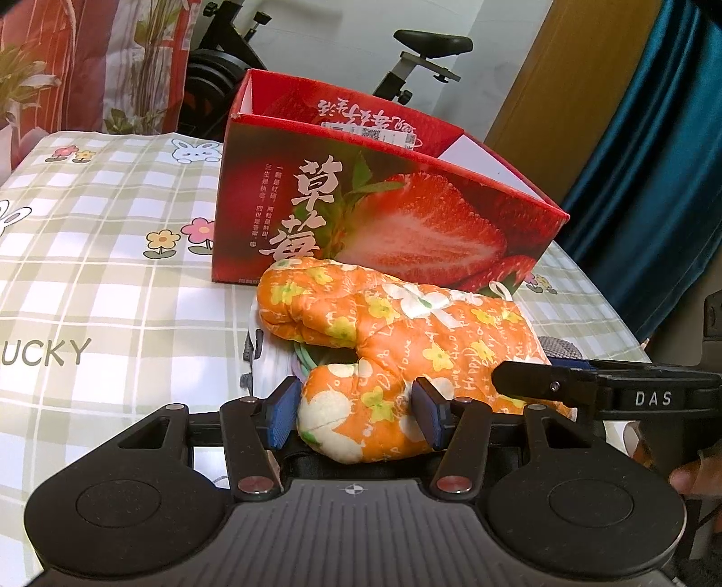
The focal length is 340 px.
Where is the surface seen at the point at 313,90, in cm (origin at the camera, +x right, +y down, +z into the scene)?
(-4.9, -25.3, 33.9)

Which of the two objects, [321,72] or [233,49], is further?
[321,72]

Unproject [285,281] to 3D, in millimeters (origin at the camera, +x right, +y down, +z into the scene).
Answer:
(-37, -13, 177)

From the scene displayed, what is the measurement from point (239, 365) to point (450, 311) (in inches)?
5.40

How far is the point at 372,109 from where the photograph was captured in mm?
370

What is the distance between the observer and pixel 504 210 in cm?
25.1

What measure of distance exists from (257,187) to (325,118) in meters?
0.233

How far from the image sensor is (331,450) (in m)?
0.139

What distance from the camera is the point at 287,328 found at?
0.174 metres

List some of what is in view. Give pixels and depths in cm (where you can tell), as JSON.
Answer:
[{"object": "exercise bike", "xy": [406, 59], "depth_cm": 83.2}, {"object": "strawberry box", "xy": [384, 212], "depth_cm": 23.0}, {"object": "orange mitt", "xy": [406, 334], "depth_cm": 17.4}, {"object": "teal curtain", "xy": [654, 158]}, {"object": "table", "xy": [113, 235], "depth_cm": 23.5}]

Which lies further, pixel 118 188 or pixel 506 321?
pixel 118 188

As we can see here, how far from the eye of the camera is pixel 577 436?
70 millimetres

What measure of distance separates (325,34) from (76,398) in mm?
1343

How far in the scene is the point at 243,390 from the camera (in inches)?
7.42

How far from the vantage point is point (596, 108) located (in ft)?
2.015

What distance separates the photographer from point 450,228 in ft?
0.831

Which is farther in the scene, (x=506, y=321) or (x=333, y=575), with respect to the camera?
(x=506, y=321)

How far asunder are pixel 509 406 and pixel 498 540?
5.73 inches
